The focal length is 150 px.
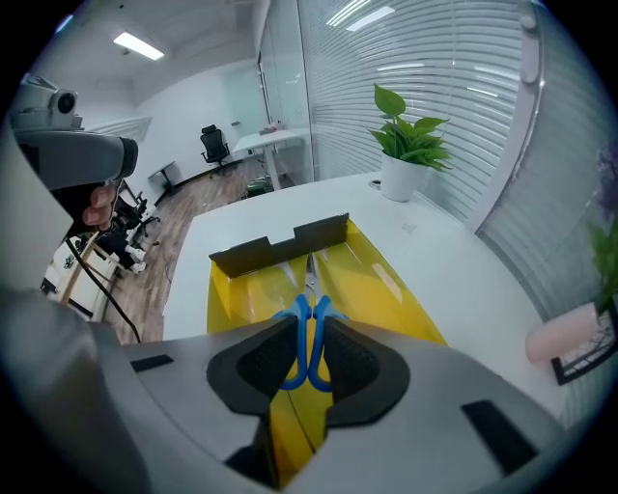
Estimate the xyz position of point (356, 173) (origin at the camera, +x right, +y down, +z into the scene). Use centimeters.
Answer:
(21.4, -34.5, 62.3)

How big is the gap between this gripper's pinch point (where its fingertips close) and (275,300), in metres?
0.078

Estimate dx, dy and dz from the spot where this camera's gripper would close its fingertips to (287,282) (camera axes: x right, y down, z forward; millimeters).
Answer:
(-25, -6, 84)

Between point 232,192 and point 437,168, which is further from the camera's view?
point 232,192

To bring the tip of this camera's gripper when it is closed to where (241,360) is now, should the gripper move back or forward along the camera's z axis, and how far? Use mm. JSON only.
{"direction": "back", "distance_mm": 60}

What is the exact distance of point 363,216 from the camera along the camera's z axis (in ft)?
0.915

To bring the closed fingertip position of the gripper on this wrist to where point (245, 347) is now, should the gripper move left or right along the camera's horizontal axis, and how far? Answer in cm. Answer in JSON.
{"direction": "left", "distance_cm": 2.2}

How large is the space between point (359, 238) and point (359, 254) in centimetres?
2.4

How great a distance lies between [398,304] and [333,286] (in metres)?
0.080

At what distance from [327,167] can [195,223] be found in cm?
85.4

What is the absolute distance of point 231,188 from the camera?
2.375 m

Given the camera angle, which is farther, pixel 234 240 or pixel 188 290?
pixel 234 240

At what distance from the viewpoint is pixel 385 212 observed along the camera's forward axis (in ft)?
0.928

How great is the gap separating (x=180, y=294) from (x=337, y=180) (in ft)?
1.472

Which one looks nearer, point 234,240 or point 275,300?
point 275,300

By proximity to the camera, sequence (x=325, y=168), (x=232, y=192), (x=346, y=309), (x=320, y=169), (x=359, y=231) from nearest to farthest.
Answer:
(x=346, y=309) < (x=359, y=231) < (x=325, y=168) < (x=320, y=169) < (x=232, y=192)

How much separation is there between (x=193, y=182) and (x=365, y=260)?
4.628 metres

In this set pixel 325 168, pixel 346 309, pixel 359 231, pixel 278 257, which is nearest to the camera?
pixel 346 309

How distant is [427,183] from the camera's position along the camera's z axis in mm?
315

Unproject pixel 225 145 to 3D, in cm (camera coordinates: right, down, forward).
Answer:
(-209.3, -250.0, 285.1)

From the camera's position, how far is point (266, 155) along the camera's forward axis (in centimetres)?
128.7

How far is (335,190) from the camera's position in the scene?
14.06 inches

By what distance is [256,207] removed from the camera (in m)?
0.328

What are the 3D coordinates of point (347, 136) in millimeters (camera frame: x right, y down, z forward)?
(170, -518, 578)

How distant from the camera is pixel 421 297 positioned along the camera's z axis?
16.0cm

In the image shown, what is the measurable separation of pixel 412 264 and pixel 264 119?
4.308m

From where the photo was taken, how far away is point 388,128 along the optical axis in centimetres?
23.5
